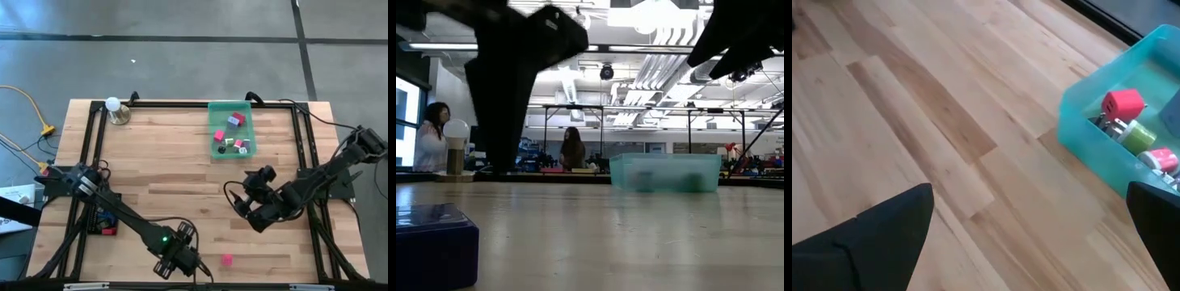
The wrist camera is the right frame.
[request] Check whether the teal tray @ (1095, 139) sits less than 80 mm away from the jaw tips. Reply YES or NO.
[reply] NO.
